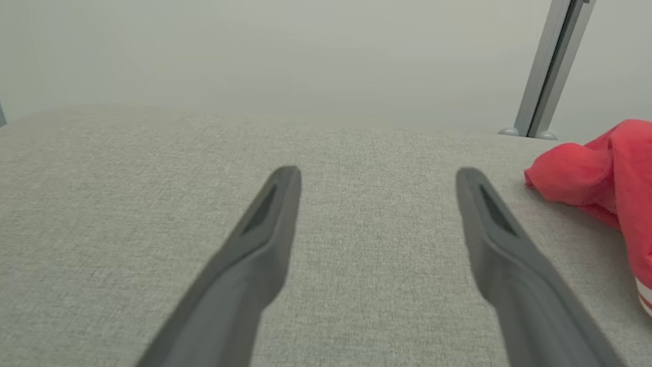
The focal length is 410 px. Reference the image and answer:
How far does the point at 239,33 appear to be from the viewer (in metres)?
0.693

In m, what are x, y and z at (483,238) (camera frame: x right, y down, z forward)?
(0.031, 0.011, 0.078)

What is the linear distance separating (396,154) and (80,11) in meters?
0.648

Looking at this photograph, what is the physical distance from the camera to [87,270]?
0.819ft

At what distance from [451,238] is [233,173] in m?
0.172

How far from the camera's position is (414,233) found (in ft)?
0.884

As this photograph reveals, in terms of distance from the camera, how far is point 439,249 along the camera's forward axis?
0.257m

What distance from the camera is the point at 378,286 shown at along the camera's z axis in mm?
235

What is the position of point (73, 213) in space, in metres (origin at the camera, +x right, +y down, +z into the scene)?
(-0.162, 0.019, 0.291)

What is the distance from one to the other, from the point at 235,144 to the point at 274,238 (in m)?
0.299

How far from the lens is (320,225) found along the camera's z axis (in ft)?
0.911

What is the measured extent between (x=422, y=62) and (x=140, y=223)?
524mm

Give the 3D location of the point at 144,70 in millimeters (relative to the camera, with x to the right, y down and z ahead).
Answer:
(-317, -202, 761)

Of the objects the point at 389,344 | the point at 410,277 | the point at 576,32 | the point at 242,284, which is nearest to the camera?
the point at 242,284

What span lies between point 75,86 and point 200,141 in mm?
566

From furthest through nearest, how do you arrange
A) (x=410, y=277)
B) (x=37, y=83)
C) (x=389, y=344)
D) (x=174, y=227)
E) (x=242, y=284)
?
1. (x=37, y=83)
2. (x=174, y=227)
3. (x=410, y=277)
4. (x=389, y=344)
5. (x=242, y=284)

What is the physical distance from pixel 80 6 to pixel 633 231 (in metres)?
0.834

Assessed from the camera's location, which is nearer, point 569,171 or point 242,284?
point 242,284

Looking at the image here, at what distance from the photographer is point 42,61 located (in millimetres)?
787

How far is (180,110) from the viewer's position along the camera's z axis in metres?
0.450

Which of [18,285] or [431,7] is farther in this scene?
[431,7]

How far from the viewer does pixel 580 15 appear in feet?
1.898

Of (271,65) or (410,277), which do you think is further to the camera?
(271,65)
